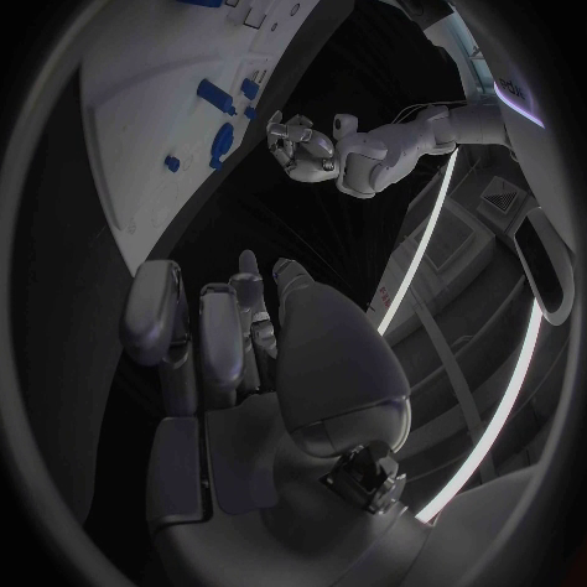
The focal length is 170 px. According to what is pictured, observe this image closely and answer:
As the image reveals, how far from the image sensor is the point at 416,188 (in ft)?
3.366

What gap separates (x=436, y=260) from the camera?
1.733 m

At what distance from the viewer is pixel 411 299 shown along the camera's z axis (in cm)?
171.1

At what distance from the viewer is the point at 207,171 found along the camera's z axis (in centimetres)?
24.8

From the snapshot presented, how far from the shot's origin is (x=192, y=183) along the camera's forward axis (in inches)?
8.57
